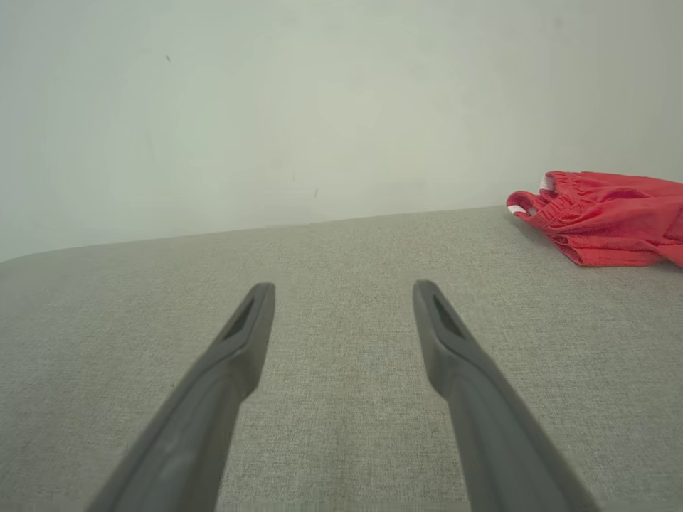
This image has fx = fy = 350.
the spot at pixel (218,236) or the spot at pixel (23,108) nearer to camera Answer: The spot at pixel (218,236), by the look of it.
Pick the nearer of the spot at pixel (610,119) and the spot at pixel (48,422). Answer: Going with the spot at pixel (48,422).
Is the spot at pixel (98,458) further away from the camera than the spot at pixel (61,86)? Return a boolean. Answer: False
From the camera, how far is the spot at pixel (213,121)? Answer: Looks like 59.0 cm.
